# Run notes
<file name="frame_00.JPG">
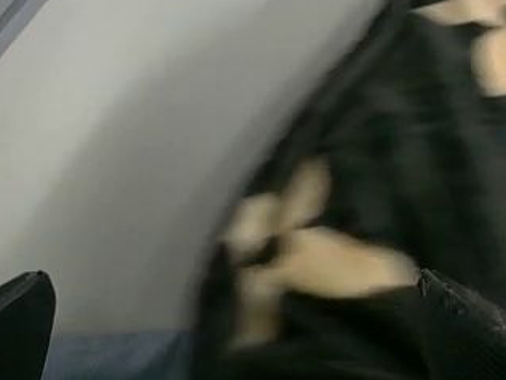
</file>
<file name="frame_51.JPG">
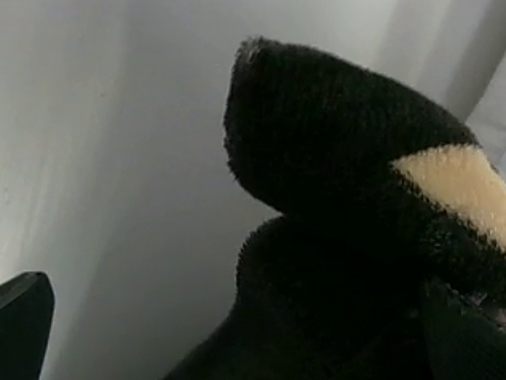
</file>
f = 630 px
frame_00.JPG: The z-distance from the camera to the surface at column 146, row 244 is 496mm.
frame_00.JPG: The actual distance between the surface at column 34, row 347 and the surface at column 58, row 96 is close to 406mm.
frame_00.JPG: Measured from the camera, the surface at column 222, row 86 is 543mm away.
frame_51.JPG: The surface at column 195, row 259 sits 290mm from the camera.
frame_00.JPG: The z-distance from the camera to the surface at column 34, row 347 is 133mm.
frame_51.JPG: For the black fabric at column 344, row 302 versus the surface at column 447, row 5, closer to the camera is the black fabric at column 344, row 302.
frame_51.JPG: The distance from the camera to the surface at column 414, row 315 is 150mm.
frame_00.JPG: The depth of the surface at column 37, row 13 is 522mm.
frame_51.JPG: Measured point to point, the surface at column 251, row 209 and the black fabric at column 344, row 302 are 148mm apart.
